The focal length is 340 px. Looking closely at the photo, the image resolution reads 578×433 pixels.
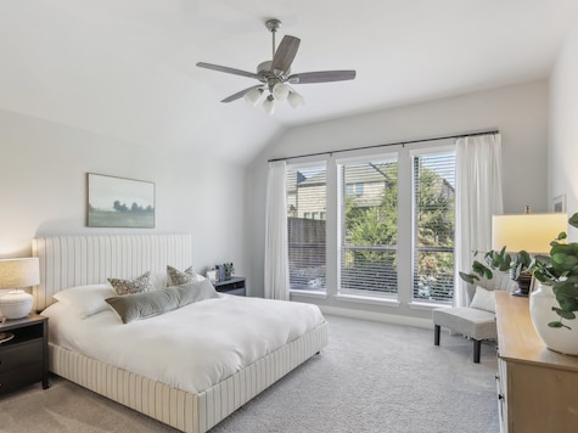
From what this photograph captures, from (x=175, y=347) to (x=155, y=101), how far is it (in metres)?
2.91

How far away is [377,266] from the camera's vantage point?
5360mm

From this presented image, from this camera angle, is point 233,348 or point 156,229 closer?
point 233,348

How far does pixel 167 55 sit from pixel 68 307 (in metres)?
2.61

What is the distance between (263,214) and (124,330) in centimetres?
388

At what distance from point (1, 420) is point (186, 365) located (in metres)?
1.51

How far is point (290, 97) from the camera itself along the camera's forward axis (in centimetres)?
286

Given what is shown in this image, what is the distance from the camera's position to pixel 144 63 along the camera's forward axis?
11.3 feet

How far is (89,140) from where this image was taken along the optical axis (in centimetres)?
375

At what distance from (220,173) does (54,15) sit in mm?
3317

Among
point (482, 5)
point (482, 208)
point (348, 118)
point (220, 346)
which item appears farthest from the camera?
point (348, 118)

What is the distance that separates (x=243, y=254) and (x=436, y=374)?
3.71m

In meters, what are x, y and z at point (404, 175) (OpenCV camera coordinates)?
(1.60, -0.56, 5.08)

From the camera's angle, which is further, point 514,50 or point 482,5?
point 514,50

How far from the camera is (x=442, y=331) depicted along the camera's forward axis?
467cm

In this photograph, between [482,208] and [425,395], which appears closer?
[425,395]

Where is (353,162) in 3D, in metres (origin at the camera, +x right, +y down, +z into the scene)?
(0.97, -0.83, 5.52)

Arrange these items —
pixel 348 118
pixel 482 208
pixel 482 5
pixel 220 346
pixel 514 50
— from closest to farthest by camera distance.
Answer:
1. pixel 220 346
2. pixel 482 5
3. pixel 514 50
4. pixel 482 208
5. pixel 348 118

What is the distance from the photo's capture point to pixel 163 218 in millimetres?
4659

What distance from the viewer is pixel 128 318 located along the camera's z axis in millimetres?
2803

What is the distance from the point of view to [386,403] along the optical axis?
277 cm

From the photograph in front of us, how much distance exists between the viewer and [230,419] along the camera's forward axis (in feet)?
7.92

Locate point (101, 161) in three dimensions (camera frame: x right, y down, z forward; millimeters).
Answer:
(-2218, -650, 3867)
